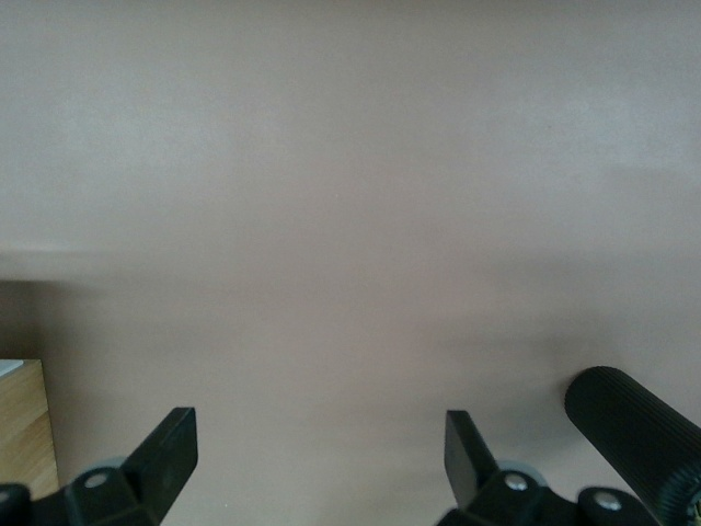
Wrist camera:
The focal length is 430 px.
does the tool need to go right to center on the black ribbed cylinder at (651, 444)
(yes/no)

yes

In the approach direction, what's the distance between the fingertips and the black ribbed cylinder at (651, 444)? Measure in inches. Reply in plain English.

In the gripper's forward direction, the gap from the tips to the black ribbed cylinder at (651, 444) measures 9.6 in.

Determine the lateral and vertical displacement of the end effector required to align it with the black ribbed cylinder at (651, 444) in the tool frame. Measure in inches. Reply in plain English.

To line the gripper up with the black ribbed cylinder at (651, 444) in its own frame, it should move 12.4 in to the right and 6.0 in down.

